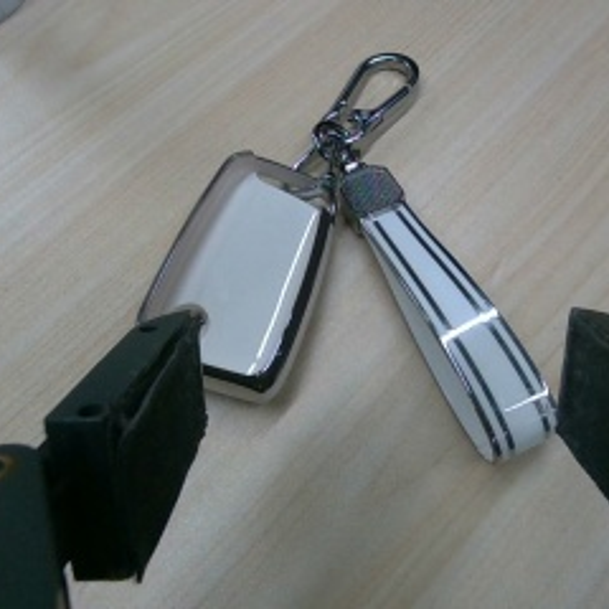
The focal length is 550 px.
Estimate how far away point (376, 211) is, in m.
0.155
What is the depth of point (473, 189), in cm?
17.0
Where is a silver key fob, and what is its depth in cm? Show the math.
Location: (244, 262)
Endpoints: (174, 245), (311, 304)
Apparent size = √((311 − 174)² + (304 − 245)²) = 149 px
True size ≈ 4.1 cm
Distance from the camera = focal length × true size / apparent size = 550 × 4.1 / 149 = 15.1 cm
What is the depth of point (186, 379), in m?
0.091
